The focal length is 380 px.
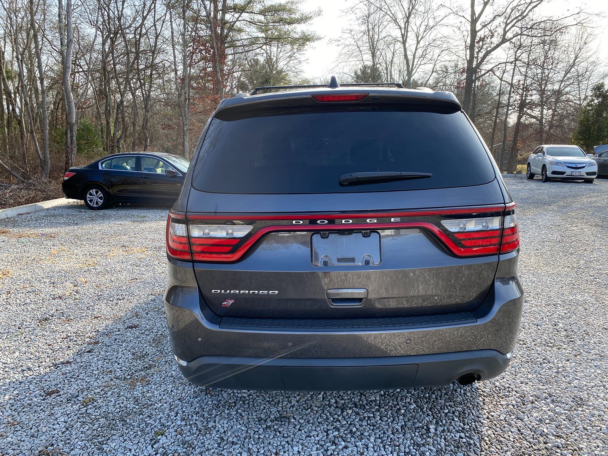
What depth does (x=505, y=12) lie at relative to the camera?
73.4 ft

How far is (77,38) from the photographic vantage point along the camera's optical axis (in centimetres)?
2012

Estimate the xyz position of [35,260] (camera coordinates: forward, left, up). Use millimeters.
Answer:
(5719, 4019, -493)

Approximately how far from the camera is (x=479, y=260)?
180 centimetres

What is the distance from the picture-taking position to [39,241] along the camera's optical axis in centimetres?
699

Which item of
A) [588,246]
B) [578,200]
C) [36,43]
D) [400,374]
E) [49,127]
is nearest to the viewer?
[400,374]

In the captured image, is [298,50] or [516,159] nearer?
[298,50]

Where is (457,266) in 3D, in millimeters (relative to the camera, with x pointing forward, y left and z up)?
(1781, -718, -178)

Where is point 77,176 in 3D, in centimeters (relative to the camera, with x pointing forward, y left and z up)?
(1070, 634, 143)

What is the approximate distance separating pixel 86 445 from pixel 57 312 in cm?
226

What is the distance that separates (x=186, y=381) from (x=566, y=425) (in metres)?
2.37

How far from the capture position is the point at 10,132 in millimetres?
18562

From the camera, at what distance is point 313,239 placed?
5.77ft

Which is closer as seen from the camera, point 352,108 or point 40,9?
point 352,108

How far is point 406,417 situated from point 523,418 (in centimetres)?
69

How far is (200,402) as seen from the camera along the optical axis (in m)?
2.43

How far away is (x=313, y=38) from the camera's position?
75.4ft

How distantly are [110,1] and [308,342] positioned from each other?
2441 centimetres

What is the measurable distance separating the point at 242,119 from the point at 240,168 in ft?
1.10

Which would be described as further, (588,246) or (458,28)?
(458,28)

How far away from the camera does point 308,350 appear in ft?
5.80

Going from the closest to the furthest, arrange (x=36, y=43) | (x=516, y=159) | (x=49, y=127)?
(x=36, y=43), (x=49, y=127), (x=516, y=159)

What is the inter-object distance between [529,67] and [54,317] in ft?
104
